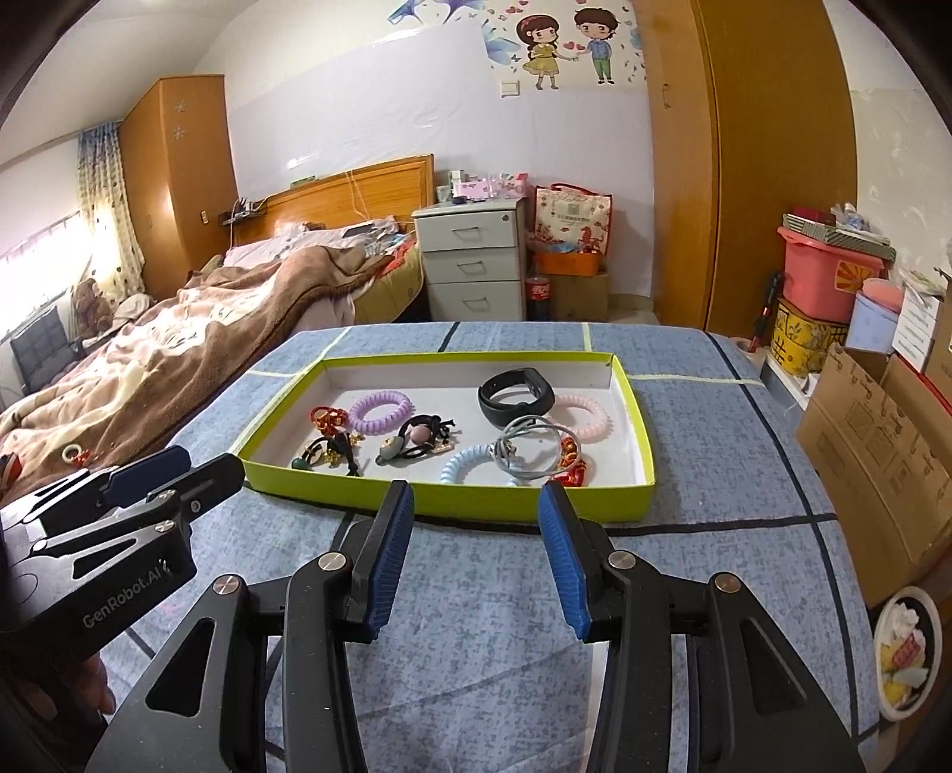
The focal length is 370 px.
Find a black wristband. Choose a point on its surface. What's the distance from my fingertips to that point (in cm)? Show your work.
Where the fingertips would meet: at (476, 500), depth ≈ 12.9 cm
Black wristband: at (500, 414), depth ≈ 26.1 cm
Ahead = object depth - fingertip depth = 26.1 - 12.9 = 13.2 cm
Right of the fingertips ≈ 1.8 cm
Down from the fingertips ≈ -2.6 cm
Total distance = √(ahead² + right² + down²) = √(13.2² + 1.8² + (-2.6)²) = 13.6 cm
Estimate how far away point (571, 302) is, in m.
1.558
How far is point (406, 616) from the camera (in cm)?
15.9
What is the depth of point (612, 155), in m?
1.316
